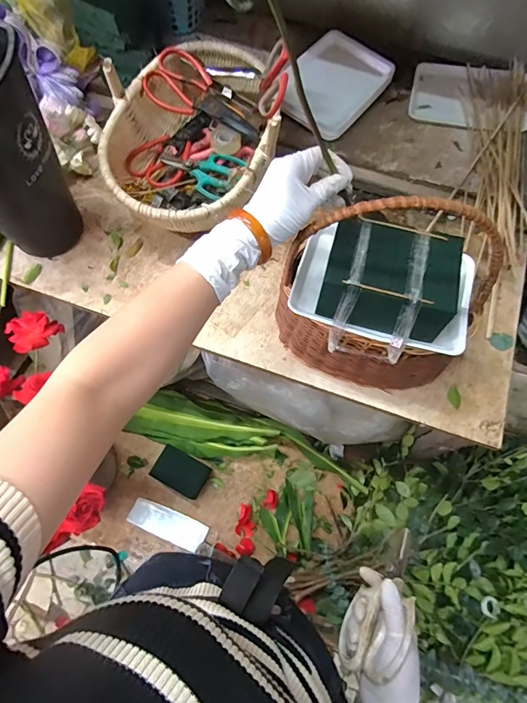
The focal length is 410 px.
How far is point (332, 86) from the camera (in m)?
0.797
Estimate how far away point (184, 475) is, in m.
0.912
